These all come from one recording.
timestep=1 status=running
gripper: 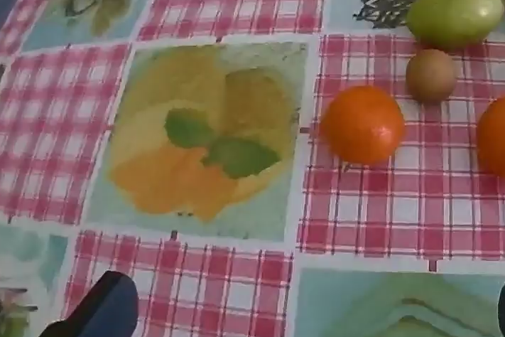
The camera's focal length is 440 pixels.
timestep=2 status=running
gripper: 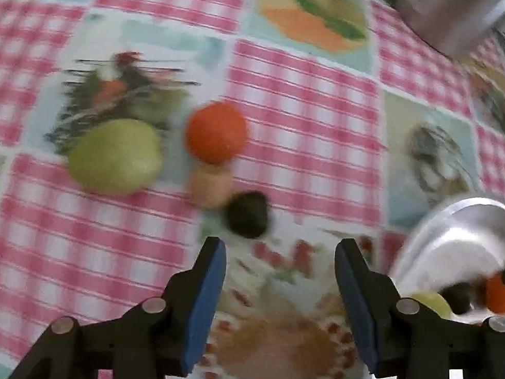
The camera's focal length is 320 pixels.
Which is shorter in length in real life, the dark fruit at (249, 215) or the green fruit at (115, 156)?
The dark fruit.

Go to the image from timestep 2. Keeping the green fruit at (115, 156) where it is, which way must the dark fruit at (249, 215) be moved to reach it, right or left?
Left.

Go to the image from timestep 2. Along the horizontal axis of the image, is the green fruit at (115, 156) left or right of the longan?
Left.

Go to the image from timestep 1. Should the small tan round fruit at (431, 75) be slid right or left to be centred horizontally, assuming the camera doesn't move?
Left.

